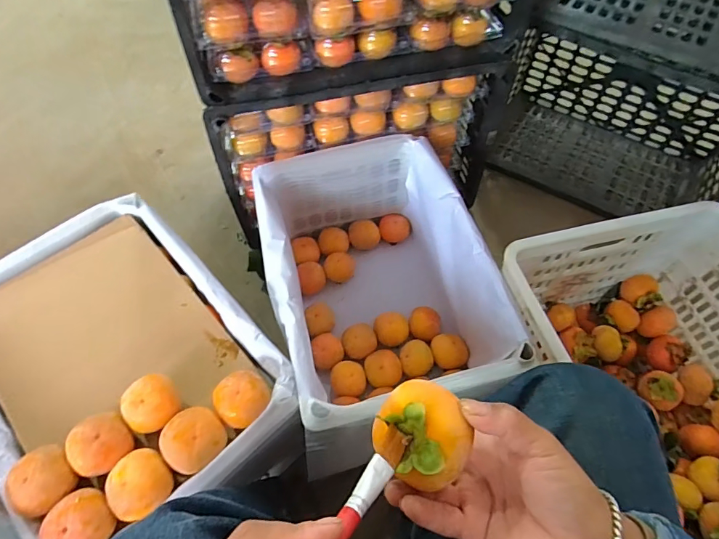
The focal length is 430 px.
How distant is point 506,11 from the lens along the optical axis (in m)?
0.646

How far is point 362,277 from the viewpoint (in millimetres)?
801

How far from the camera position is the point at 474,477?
291 millimetres

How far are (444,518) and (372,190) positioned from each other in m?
0.595

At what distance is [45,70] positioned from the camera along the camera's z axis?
1.219m

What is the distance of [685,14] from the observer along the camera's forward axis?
27.22 inches

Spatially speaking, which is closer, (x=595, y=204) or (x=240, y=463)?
(x=240, y=463)

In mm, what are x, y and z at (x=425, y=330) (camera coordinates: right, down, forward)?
(110, 102, 710)

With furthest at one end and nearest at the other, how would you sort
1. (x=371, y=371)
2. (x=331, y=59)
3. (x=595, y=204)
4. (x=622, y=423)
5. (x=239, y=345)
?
1. (x=595, y=204)
2. (x=371, y=371)
3. (x=331, y=59)
4. (x=239, y=345)
5. (x=622, y=423)

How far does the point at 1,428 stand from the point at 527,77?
1172 millimetres

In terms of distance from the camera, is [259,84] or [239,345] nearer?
[239,345]

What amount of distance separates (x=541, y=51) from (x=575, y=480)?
100.9 centimetres

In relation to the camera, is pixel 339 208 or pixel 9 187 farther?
pixel 9 187

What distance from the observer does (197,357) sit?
0.526 meters

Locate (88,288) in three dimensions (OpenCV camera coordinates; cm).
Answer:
(-36.6, 2.6, 57.5)

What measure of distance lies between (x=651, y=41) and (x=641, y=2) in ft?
0.353

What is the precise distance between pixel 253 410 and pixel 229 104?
42.2 centimetres

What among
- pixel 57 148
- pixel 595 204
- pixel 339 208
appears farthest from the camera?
pixel 57 148

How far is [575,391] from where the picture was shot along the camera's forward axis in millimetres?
365

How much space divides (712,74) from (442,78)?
1.322 ft

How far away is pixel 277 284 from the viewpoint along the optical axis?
572mm

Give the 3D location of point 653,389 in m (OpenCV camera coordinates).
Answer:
(0.438, 0.179, 0.634)

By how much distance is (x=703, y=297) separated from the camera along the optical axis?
63.5cm
